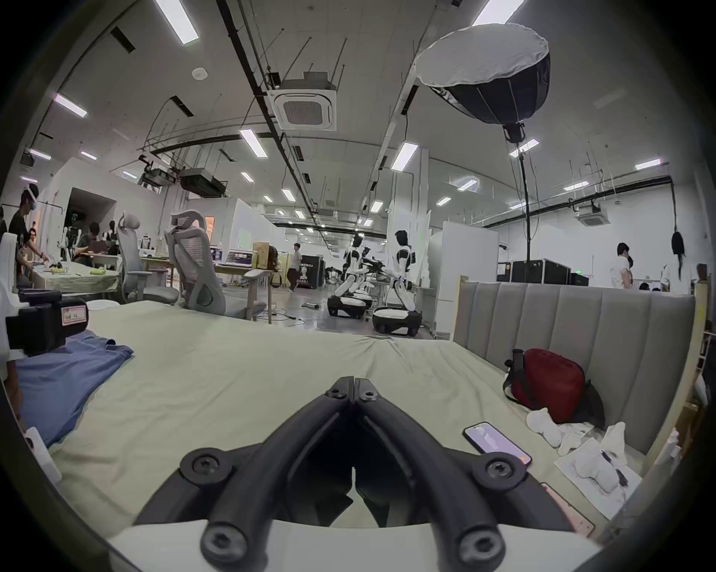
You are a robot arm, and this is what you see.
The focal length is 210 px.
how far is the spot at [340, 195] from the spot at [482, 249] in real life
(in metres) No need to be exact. ~6.16 m
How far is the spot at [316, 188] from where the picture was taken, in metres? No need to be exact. 7.52 m from the camera.
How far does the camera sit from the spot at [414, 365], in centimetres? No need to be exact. 72 cm, roughly.
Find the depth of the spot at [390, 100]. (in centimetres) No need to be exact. Around 344 cm.
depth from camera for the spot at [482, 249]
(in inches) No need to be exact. Depth: 112 in.
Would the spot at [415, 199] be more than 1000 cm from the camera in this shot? Nope
